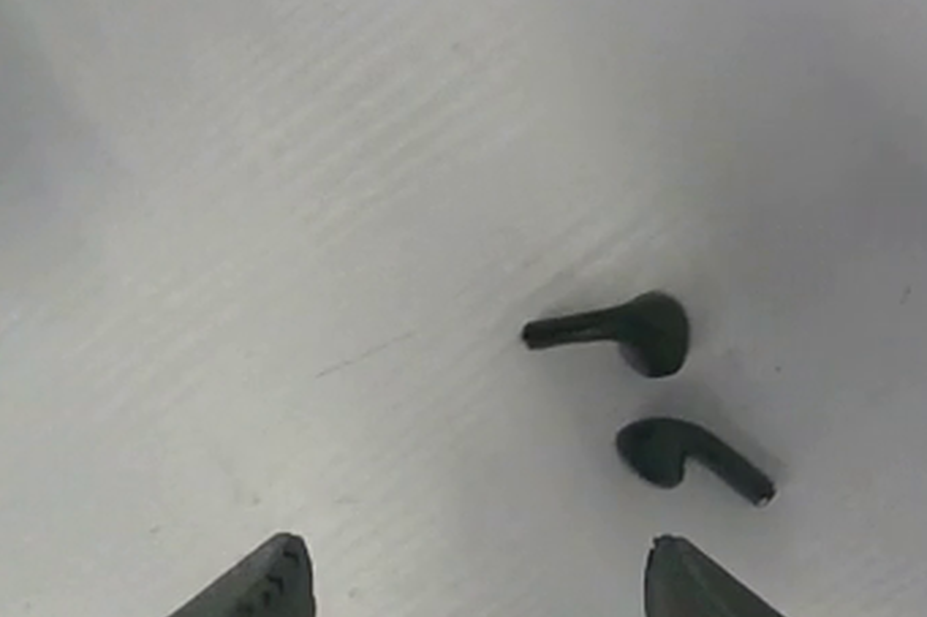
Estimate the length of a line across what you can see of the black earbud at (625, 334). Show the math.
True span ≈ 3.3 cm
Edges: (523, 334), (689, 334)
Span in the image = 689 - 523 = 166 px
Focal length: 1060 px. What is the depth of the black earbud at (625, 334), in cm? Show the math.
Depth = focal length · true span / span in the image = 1060 · 3.3 / 166 = 21.1 cm
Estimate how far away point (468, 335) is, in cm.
21.9
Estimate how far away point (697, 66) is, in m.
0.20
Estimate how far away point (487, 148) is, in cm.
21.3
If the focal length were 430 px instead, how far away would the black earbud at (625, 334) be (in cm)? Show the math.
Depth = focal length · true span / span in the image = 430 · 3.3 / 166 = 8.5 cm
